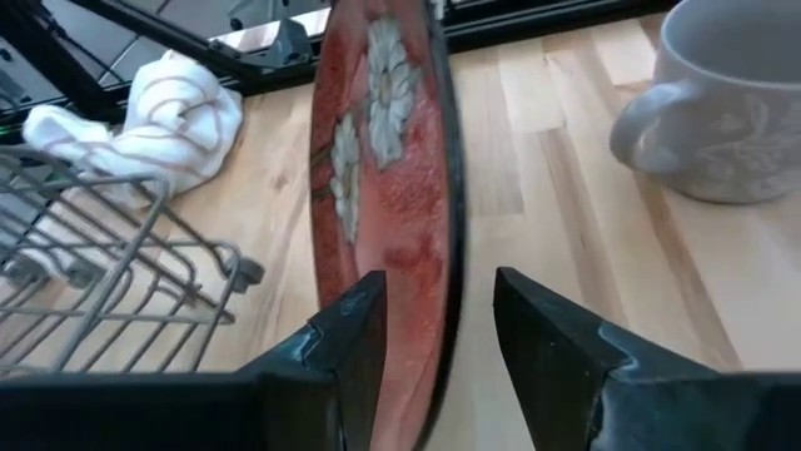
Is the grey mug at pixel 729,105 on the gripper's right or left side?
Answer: right
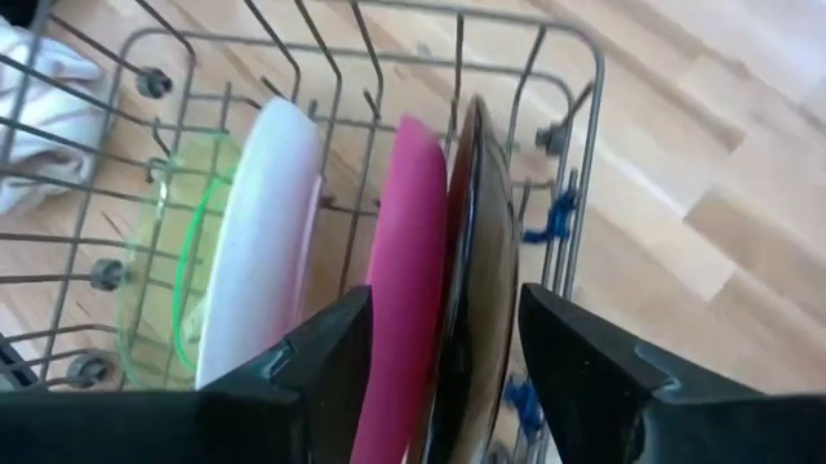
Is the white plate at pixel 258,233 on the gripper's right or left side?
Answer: left
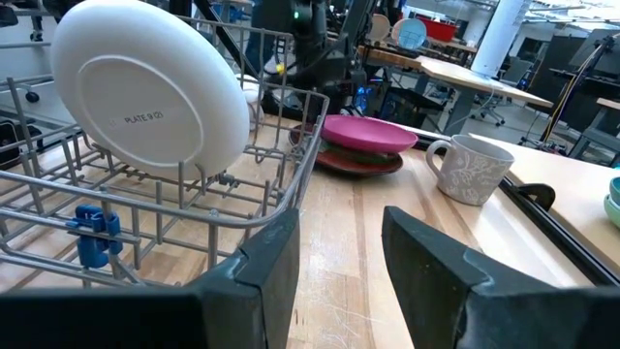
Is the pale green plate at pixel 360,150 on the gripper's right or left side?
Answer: right
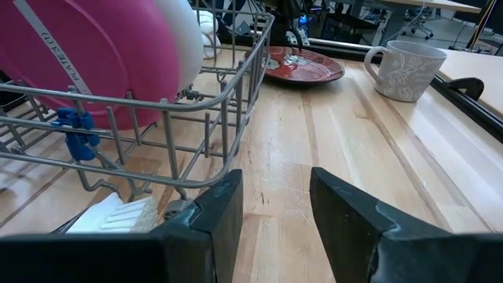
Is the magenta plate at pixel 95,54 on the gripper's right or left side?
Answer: left
